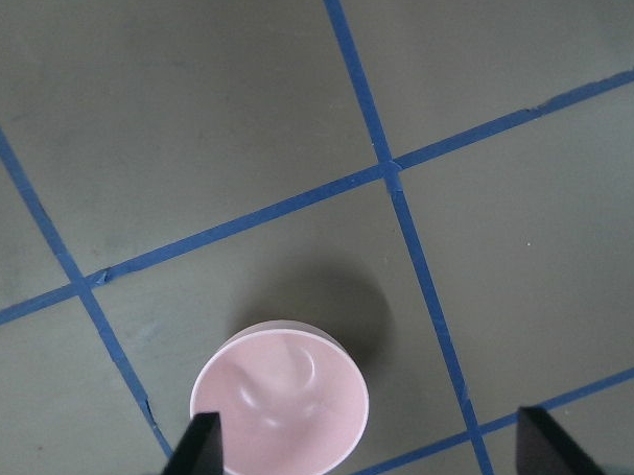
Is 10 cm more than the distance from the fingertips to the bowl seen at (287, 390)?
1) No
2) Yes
1
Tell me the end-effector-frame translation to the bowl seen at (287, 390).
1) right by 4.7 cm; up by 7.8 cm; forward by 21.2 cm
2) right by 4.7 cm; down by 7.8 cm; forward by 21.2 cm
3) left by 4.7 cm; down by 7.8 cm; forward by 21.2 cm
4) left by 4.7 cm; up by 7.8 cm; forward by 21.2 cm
3
